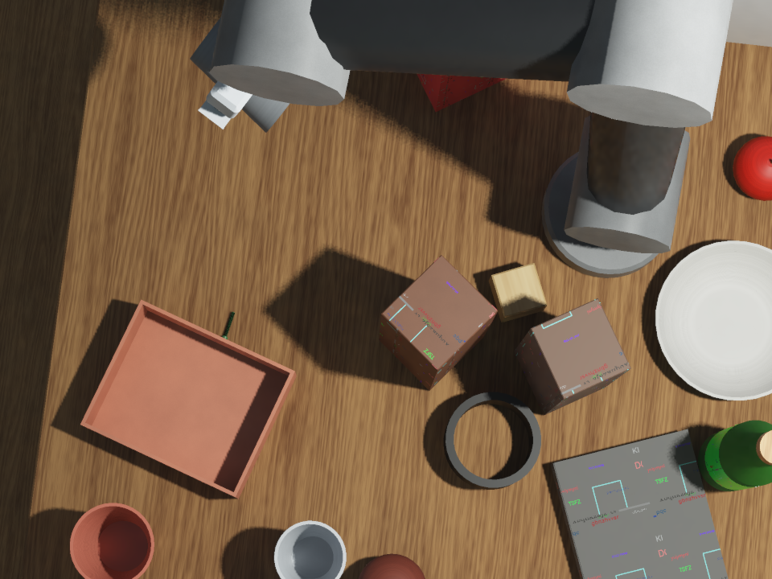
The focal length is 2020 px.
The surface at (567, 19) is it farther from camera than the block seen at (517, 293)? no
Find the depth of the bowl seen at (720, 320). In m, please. 1.99
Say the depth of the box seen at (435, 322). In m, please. 1.78
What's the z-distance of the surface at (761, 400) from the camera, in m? 1.98
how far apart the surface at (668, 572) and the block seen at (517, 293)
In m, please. 0.30
